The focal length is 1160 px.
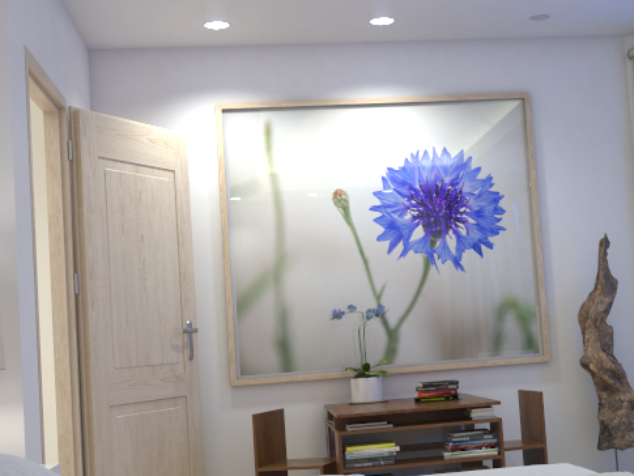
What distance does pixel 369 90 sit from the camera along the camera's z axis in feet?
20.3

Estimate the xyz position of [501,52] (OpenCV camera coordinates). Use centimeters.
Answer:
(100, -101, 625)

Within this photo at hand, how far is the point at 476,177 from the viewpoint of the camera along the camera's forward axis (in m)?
6.17

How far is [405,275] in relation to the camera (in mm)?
6100

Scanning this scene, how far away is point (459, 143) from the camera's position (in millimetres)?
6182

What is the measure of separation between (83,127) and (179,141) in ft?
2.48

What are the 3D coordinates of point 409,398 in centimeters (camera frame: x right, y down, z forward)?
(48, 83, 601)

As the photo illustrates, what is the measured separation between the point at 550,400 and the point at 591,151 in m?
1.38

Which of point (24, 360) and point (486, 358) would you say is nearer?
point (24, 360)

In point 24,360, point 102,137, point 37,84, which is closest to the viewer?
point 24,360

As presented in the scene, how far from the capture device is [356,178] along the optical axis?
6133mm

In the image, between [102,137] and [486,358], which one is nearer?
[102,137]

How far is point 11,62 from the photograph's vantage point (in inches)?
158

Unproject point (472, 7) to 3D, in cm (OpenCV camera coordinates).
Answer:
(76, -113, 562)

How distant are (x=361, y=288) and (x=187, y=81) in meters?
1.40

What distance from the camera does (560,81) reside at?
20.5ft

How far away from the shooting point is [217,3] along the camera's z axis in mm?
5392

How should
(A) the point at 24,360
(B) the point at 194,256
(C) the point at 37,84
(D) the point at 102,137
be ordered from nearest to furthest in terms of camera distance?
(A) the point at 24,360 → (C) the point at 37,84 → (D) the point at 102,137 → (B) the point at 194,256

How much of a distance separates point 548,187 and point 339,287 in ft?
4.13

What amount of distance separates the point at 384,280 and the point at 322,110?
0.96m

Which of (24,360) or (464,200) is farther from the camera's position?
(464,200)

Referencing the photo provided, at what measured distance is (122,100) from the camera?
6.11 metres

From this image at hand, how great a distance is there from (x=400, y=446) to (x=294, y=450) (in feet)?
1.78
